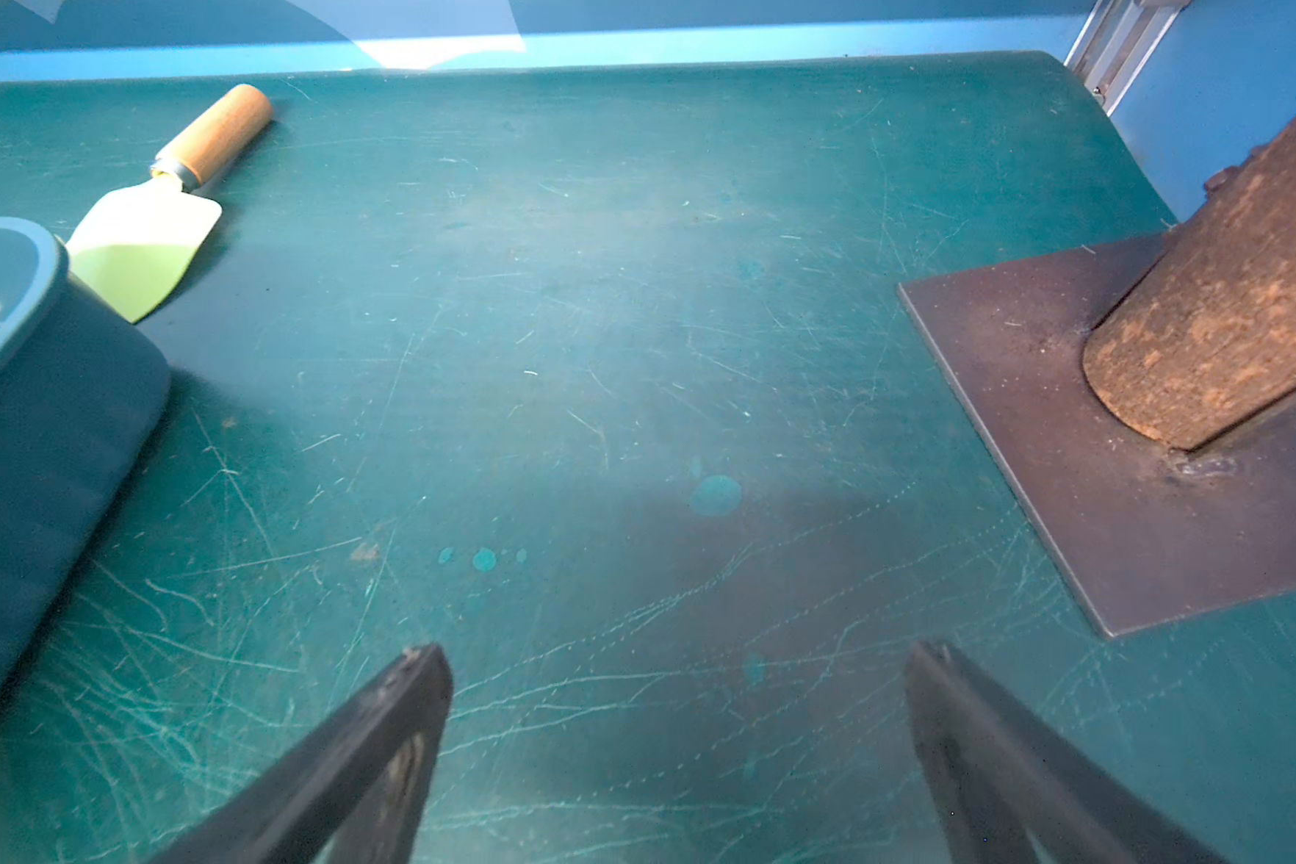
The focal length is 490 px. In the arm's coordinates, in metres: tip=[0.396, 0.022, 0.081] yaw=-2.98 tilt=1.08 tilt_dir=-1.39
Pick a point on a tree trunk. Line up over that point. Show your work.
Tree trunk: pixel (1243, 288)
Where the gripper would land: (676, 718)
Gap right in the picture: about 0.176 m
Gap up in the picture: about 0.101 m
Picture right, in the arm's axes = (cos(yaw), sin(yaw)) = (cos(-2.98), sin(-2.98)) = (-0.987, -0.161)
Picture up, in the arm's axes = (-sin(yaw), cos(yaw)) = (0.161, -0.987)
Move = gap right * picture right + gap up * picture up = 0.176 * (-0.987, -0.161) + 0.101 * (0.161, -0.987) = (-0.157, -0.128) m
New position = tip + move = (0.396, 0.022) + (-0.157, -0.128) = (0.239, -0.106) m
Length of the move = sqrt((-0.157)^2 + (-0.128)^2) = 0.203 m
Lined up already (within 0.02 m)? 0.203 >= 0.02, so no
